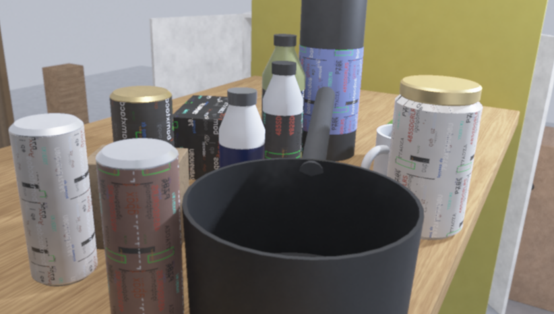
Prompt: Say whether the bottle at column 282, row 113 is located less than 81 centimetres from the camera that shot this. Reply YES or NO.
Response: YES

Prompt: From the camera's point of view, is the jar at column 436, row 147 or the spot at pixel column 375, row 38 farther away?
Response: the spot at pixel column 375, row 38

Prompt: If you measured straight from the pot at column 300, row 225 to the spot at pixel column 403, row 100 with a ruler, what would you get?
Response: around 15.5 centimetres

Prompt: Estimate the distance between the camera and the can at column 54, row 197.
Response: around 39.0 centimetres

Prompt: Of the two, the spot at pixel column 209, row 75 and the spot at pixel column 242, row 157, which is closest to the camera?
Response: the spot at pixel column 242, row 157

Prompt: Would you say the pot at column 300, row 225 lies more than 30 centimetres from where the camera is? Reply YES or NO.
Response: YES

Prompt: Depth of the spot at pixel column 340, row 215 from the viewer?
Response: around 45.1 centimetres

